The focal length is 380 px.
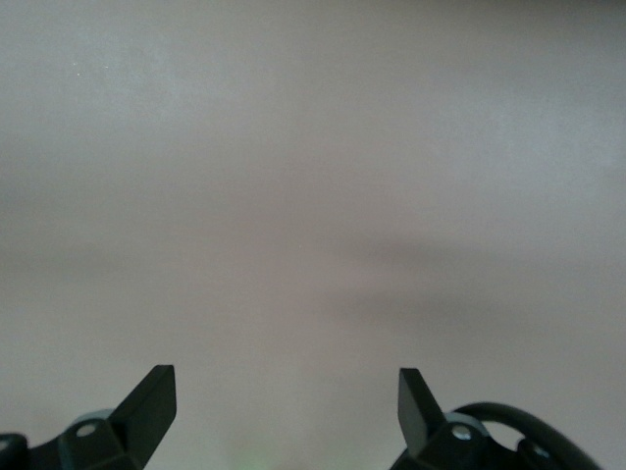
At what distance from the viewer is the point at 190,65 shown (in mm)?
514

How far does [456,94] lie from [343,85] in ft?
0.53

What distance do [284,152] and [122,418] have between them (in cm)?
46.3

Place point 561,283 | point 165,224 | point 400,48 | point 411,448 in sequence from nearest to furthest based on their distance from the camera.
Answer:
1. point 411,448
2. point 400,48
3. point 165,224
4. point 561,283

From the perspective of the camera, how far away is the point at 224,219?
0.56 meters

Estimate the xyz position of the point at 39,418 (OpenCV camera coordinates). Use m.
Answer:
(-0.448, 0.301, 0.618)

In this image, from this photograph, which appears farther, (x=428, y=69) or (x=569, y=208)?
(x=569, y=208)

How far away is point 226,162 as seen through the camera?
0.54 meters

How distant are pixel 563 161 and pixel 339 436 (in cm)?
57.2

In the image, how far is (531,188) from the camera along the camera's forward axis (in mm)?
571

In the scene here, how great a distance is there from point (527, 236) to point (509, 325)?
0.15 m

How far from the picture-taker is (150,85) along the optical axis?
518 mm

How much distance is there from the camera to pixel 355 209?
0.56 meters

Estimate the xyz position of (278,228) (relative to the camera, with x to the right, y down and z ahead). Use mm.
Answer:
(-52, -10, 565)

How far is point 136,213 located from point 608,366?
2.662ft

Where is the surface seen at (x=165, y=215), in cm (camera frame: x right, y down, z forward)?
(-21.6, -2.9, 55.5)

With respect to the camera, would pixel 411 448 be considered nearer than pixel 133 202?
Yes

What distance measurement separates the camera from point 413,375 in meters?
0.14

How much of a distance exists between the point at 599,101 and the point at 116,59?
0.68 metres

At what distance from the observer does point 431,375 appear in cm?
63.0

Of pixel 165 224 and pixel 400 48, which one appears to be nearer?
pixel 400 48

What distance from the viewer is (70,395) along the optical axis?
61.2 centimetres

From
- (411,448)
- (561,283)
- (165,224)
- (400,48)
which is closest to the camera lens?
(411,448)
